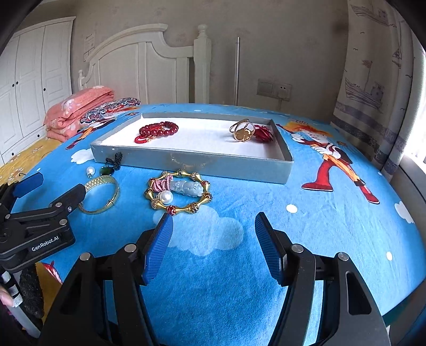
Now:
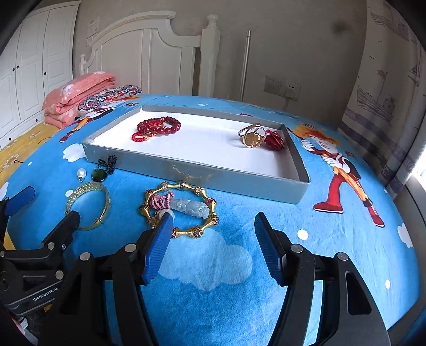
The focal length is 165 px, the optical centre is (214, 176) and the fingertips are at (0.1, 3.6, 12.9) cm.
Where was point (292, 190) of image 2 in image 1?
[279, 171]
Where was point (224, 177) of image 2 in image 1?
[216, 164]
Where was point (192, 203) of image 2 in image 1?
[188, 183]
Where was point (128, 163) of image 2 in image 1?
[133, 159]
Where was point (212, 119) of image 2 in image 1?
[206, 120]
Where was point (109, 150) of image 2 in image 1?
[115, 149]
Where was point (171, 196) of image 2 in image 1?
[170, 179]
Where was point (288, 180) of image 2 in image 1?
[273, 159]
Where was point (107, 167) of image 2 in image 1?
[114, 163]
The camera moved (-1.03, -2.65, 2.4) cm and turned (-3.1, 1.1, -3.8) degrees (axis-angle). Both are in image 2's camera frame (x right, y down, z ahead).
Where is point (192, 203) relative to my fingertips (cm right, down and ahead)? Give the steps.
Same point in image 1: (188, 183)
Lens distortion: small
With the camera's turn undone = (188, 183) rotated by (3.1, -1.1, 3.8) degrees = (185, 172)
Shift in y = 172 - 203 = -31 px
Pixels from centre = 172 - 176 = -4 px
Depth = (focal length * move down - pixels from centre * move ahead) / shift = (165 * (-2.65) - (-4) * 2.4) / (-31) = (-437.25 - (-9.6)) / (-31) = -427.65 / (-31) = 13.8 cm
Right of the camera: about -1.9 cm
Down from the camera: about 2.4 cm
Offset = (right, down, depth) - fingertips = (-1.9, 2.4, 13.8) - (0.1, 3.6, 12.9) = (-2.0, -1.2, 0.9) cm
Is that point where the fingertips would close? maybe
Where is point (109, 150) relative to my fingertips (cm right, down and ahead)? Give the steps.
Same point in image 1: (115, 149)
Lens distortion: too large to triangulate
Depth: about 16.7 cm
Right of the camera: about -12.6 cm
Down from the camera: about -3.1 cm
Offset = (right, down, depth) - fingertips = (-12.6, -3.1, 16.7) - (0.1, 3.6, 12.9) = (-12.7, -6.7, 3.8) cm
Is that point where the fingertips would close? no
